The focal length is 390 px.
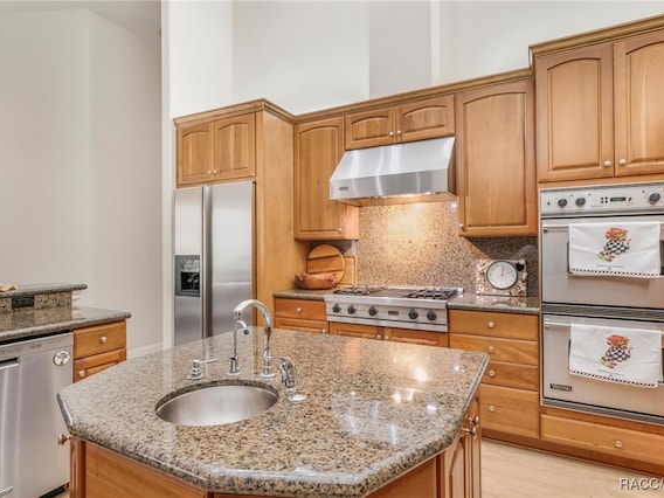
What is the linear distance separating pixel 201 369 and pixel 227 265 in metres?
2.04

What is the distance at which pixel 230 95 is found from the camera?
4379mm

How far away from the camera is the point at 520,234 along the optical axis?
272 centimetres

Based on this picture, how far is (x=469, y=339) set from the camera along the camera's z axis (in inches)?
102

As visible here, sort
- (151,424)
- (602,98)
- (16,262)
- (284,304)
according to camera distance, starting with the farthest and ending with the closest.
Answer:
(16,262) → (284,304) → (602,98) → (151,424)

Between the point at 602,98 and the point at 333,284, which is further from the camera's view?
the point at 333,284

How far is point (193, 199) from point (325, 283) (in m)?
1.36

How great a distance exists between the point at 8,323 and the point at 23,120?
2.88 meters

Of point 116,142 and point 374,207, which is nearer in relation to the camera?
point 374,207

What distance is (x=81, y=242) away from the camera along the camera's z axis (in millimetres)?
4207

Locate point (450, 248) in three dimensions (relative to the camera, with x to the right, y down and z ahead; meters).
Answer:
(0.97, -0.01, 3.23)

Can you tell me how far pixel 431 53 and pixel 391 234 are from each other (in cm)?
148

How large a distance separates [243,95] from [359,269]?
2362 millimetres

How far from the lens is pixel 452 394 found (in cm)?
107

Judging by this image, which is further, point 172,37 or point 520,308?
point 172,37

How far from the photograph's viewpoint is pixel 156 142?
4.97 metres

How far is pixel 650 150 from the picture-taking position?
215 cm

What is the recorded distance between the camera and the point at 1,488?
181cm

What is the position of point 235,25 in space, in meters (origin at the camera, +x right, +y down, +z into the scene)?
(-1.08, -2.50, 4.40)

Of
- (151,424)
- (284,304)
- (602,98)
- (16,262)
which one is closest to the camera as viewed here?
(151,424)

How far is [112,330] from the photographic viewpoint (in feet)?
7.58

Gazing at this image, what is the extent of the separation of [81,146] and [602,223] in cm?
475

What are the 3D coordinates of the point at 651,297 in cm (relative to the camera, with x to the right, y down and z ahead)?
(171, 26, 210)
